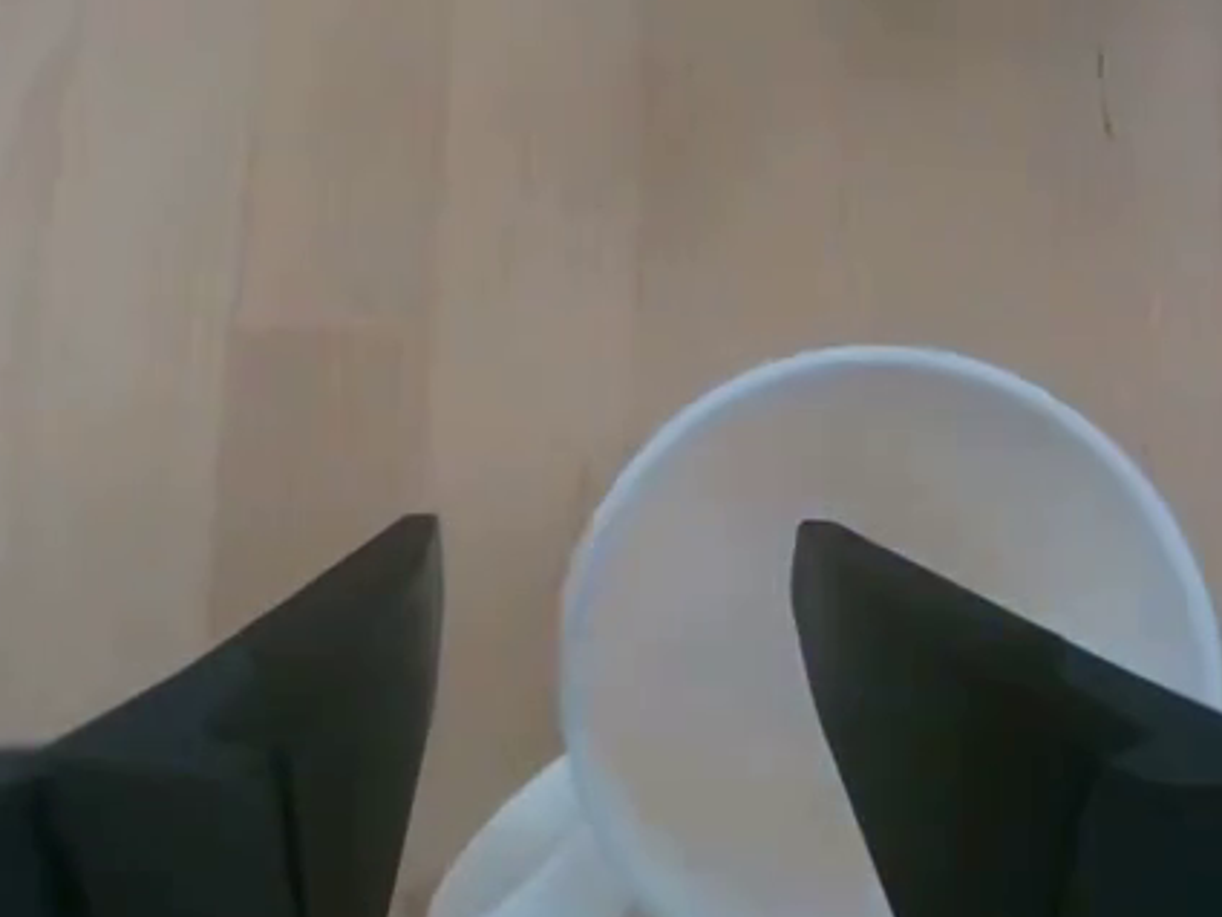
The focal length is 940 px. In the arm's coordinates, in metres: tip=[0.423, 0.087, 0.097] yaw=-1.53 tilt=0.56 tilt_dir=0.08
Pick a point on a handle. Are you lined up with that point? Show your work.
Handle: at (537, 855)
Going straight down, the gripper lands at: (601, 599)
Error right in the picture ≈ -0.014 m
Error up in the picture ≈ -0.054 m
Picture right, in the arm's axes = (cos(yaw), sin(yaw)) = (cos(-1.53), sin(-1.53)) = (0.041, -0.999)
Picture up, in the arm's axes = (-sin(yaw), cos(yaw)) = (0.999, 0.041)
Move = error right × picture right + error up × picture up = -0.014 × (0.041, -0.999) + (-0.054) × (0.999, 0.041) = (-0.055, 0.012) m
New position = tip + move = (0.423, 0.087) + (-0.055, 0.012) = (0.368, 0.099) m
Distance to move = √((-0.055)² + 0.012²) = 0.056 m
Lined up (within 0.02 m)? 0.056 ≥ 0.02, so no
